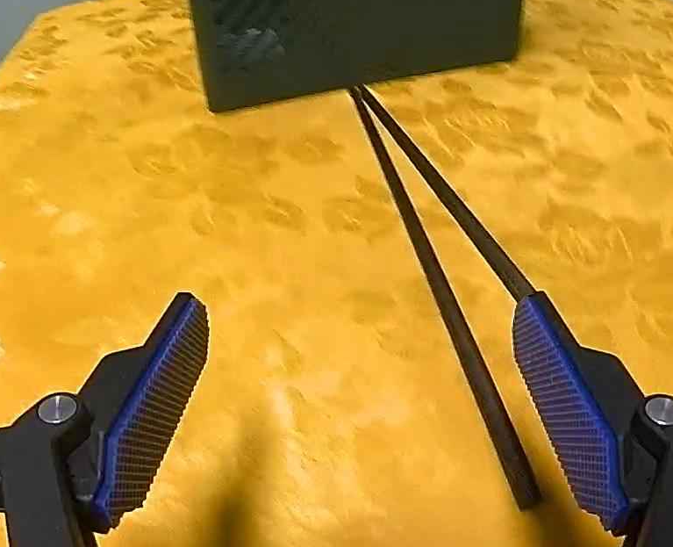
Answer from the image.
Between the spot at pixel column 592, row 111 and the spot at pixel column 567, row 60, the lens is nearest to the spot at pixel column 592, row 111.
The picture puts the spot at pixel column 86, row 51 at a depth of 15 inches.
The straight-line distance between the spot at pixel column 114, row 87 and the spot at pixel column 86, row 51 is 3 inches.
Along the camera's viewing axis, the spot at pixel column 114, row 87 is 13 inches out.
